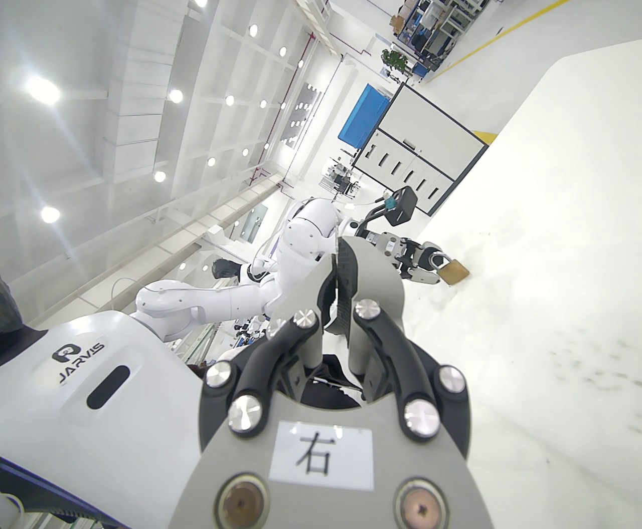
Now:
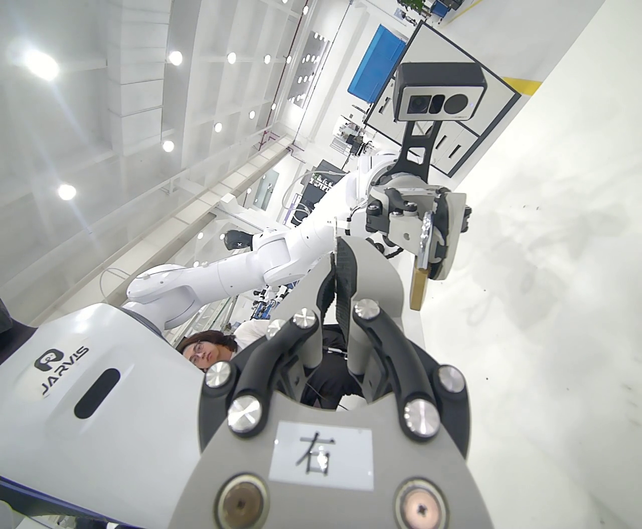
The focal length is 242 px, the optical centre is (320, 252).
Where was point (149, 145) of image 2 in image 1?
[140, 174]
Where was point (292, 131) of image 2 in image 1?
[282, 169]
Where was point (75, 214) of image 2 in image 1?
[58, 236]
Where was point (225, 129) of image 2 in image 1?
[218, 164]
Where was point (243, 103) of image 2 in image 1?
[237, 141]
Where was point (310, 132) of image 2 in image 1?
[300, 171]
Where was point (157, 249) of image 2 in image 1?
[135, 278]
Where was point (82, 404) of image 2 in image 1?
[94, 396]
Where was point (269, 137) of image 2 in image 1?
[260, 173]
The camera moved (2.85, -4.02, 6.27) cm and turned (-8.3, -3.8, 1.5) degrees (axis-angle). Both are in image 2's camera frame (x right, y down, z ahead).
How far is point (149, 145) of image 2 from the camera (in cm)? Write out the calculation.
Same point in image 1: (140, 174)
Lens distortion: too large to triangulate
Depth by eye: about 354.9 cm
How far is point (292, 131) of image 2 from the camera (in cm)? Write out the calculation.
Same point in image 1: (282, 169)
Lens distortion: small
With the camera's turn undone = (282, 169) rotated by (8.3, 3.8, -1.5) degrees = (294, 129)
Parallax in x = 294 - 292 = 2 px, too small to triangulate
Depth by eye: about 589.9 cm
